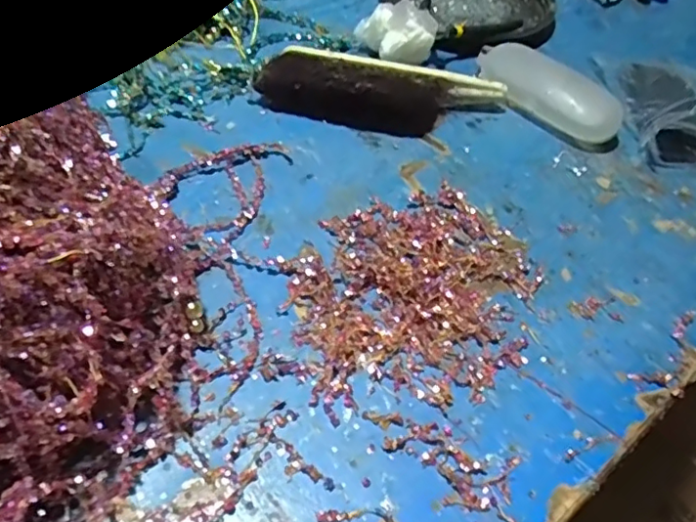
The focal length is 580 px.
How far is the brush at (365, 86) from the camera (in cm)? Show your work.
Opposite edges: (260, 68), (499, 109)
Actual span parallel to the image plane ≈ 24.1 cm
Apparent span = √((499 − 260)² + (109 − 68)²) = 242 px
Distance from the camera = focal length × actual span ÷ apparent span = 580 × 24.1 ÷ 242 = 57.8 cm
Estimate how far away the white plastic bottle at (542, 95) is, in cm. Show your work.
Opposite edges: (478, 56), (618, 131)
Actual span parallel to the image plane ≈ 16.6 cm
Apparent span = √((618 − 478)² + (131 − 56)²) = 159 px
Distance from the camera = focal length × actual span ÷ apparent span = 580 × 16.6 ÷ 159 = 60.6 cm
